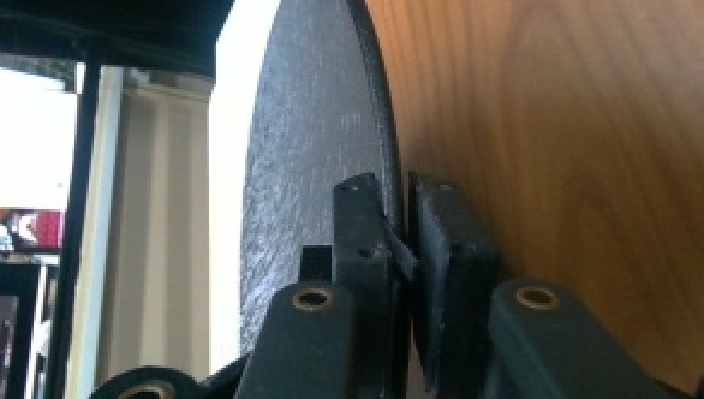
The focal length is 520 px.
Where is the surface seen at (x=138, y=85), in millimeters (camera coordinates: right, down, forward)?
(-729, -388, 1762)

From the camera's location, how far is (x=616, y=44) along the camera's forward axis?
0.154 meters

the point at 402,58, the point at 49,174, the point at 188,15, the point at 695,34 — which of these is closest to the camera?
the point at 695,34

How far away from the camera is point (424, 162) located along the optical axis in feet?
0.744

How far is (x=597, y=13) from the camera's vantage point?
160 mm

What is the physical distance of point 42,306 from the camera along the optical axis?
1.603m

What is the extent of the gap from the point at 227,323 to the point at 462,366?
399 millimetres

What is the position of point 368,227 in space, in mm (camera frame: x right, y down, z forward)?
(3, 5, 93)

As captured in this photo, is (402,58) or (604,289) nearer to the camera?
(604,289)

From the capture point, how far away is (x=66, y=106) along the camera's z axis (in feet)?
6.330

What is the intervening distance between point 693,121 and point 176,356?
149.3 cm

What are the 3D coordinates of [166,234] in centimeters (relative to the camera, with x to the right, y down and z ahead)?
(-56.9, 10.7, 158.3)

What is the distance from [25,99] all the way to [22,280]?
68.2cm

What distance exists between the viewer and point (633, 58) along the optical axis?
0.148 metres

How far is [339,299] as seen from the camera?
7.5 centimetres

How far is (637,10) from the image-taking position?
149 millimetres

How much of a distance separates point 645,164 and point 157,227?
1.593 metres

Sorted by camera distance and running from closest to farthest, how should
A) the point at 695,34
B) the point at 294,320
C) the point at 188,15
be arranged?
the point at 294,320, the point at 695,34, the point at 188,15

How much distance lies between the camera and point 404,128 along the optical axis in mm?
242

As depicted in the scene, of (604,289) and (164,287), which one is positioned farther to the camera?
(164,287)

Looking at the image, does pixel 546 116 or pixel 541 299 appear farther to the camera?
pixel 546 116

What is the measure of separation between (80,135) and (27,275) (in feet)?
1.785

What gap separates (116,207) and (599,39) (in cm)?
159.9
